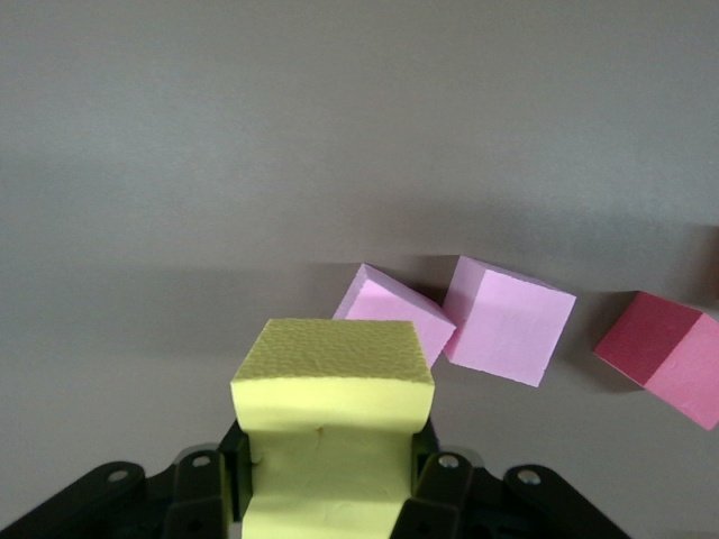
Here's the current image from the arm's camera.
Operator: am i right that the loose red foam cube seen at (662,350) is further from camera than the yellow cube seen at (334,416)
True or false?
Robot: True.
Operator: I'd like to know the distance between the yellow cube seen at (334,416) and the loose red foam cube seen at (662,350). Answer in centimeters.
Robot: ~25.5 centimeters.
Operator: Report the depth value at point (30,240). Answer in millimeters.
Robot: ~305 millimeters.
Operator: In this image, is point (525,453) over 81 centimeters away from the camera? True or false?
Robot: False.
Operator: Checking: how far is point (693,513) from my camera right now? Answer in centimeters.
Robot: ~36.9 centimeters.
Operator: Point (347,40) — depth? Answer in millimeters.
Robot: ~287 millimeters.
